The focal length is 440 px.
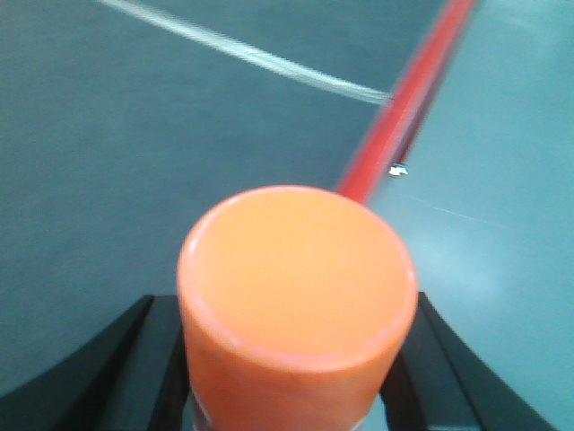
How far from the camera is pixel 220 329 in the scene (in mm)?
78

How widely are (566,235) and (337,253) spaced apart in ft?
5.700

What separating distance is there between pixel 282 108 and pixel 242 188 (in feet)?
0.550

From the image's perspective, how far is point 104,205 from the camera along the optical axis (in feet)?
1.580

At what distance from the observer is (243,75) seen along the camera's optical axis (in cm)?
67.4

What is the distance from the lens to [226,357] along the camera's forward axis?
7.8cm

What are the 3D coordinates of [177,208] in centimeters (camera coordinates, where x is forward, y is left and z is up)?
(48.3, 10.8, -1.4)

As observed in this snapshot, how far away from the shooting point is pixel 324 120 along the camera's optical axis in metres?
0.598

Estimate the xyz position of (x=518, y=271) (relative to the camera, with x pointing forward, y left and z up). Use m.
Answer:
(1.512, -0.820, -0.257)

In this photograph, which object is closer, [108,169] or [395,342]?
[395,342]

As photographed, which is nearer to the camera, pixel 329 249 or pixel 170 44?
pixel 329 249

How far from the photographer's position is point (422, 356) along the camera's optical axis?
0.294 ft

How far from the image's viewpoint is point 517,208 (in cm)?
165.3

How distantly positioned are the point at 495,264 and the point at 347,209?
161.4cm

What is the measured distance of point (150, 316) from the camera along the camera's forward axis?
0.338ft

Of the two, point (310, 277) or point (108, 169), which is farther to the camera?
point (108, 169)

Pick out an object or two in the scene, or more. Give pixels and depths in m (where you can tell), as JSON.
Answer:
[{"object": "red rail", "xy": [408, 108]}, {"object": "fat orange cylinder", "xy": [295, 269], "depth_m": 0.090}, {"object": "grey counter", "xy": [134, 161], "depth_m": 0.530}]

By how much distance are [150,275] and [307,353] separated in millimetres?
375
